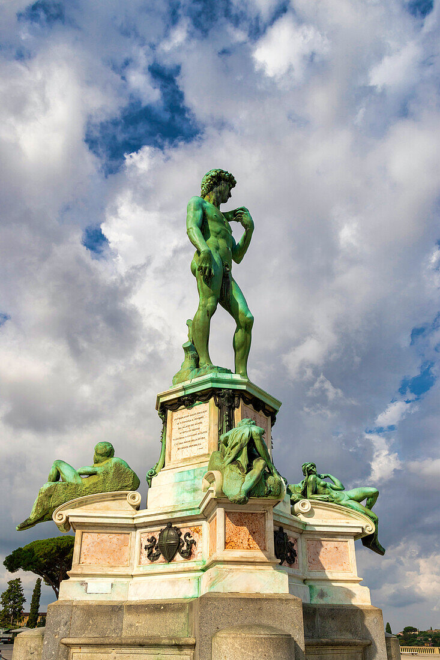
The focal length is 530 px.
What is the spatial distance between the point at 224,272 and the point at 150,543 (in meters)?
6.51

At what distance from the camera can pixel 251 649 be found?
6.12 meters

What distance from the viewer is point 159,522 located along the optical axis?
9.77 meters

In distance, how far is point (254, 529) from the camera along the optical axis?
7.95 metres

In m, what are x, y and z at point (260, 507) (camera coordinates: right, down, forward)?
(0.61, 2.71, 8.05)

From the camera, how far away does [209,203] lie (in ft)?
45.3

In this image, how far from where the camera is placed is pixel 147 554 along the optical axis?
31.7 feet

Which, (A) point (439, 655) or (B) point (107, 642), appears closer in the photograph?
(B) point (107, 642)

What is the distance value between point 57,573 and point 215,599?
133ft

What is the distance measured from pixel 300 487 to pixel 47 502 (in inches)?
211

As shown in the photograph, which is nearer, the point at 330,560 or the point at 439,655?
the point at 330,560

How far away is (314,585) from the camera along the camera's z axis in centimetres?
972

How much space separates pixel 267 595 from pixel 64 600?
3.98 meters

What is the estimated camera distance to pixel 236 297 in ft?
43.0

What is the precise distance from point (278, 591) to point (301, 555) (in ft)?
8.13

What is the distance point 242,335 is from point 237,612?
22.5ft

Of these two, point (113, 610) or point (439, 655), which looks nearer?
point (113, 610)

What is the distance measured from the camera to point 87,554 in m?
9.67

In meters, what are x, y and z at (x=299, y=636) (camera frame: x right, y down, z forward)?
(1.05, 4.02, 6.91)

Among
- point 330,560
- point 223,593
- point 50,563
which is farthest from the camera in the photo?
point 50,563

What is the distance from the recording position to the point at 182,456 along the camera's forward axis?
10977mm

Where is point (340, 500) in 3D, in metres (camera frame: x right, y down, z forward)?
(2.59, 3.68, 11.37)

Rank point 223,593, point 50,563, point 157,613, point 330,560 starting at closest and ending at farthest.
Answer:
point 223,593 < point 157,613 < point 330,560 < point 50,563
